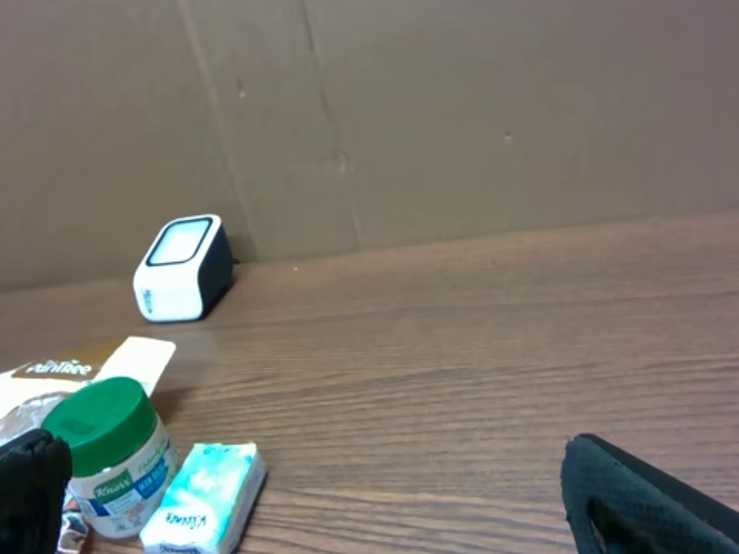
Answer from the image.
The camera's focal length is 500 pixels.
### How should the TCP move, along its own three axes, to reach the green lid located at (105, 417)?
13.5 centimetres to the left; 13.4 centimetres down; 16.7 centimetres forward

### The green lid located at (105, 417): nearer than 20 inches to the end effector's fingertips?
yep

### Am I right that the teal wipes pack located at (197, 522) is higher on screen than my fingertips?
nope

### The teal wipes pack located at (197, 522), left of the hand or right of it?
left

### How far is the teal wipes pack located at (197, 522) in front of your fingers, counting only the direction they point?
approximately 12.8 centimetres

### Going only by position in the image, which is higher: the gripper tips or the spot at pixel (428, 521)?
the gripper tips

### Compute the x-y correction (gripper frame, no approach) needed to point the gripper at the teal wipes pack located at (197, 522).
7.4 centimetres to the left; 17.7 centimetres down

